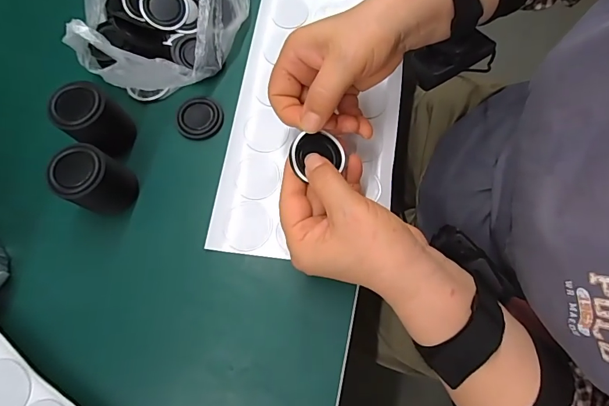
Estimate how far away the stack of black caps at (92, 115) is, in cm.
31.3
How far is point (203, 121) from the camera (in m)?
0.342
